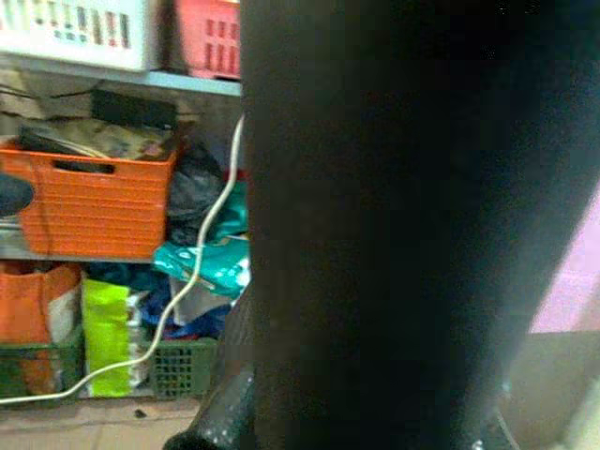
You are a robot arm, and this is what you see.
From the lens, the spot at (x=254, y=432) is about 0.066 meters away.
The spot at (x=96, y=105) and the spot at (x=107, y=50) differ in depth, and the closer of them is the spot at (x=107, y=50).
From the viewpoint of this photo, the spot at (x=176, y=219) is 0.760 meters away.
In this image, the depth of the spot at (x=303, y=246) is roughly 0.053 meters.
